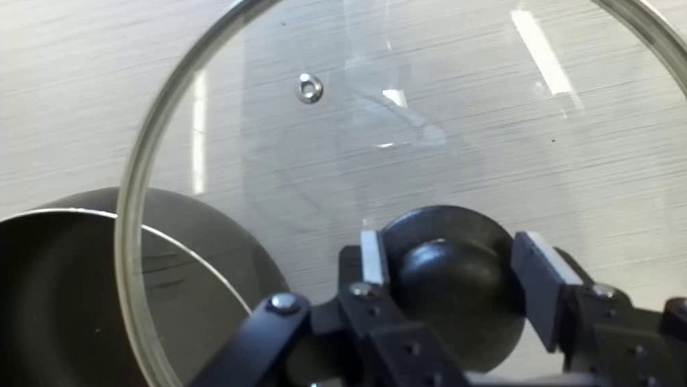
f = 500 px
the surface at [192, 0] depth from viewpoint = 14.9 in
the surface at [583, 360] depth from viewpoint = 4.2 in
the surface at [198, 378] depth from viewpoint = 3.7 in
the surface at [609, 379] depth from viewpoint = 3.4 in
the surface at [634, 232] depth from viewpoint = 15.1 in
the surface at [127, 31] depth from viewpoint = 15.2 in
